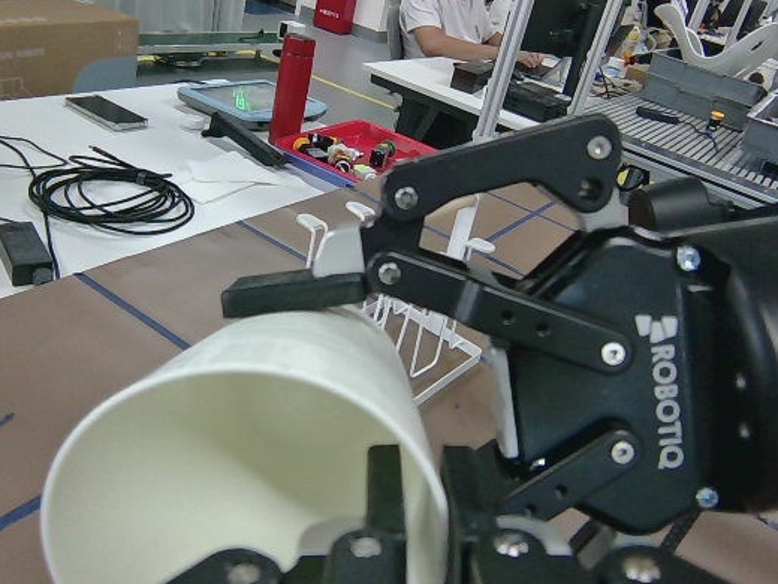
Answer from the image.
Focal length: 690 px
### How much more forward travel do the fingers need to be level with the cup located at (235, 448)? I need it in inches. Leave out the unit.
1.8

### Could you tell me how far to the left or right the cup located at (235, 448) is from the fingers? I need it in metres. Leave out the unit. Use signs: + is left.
0.055

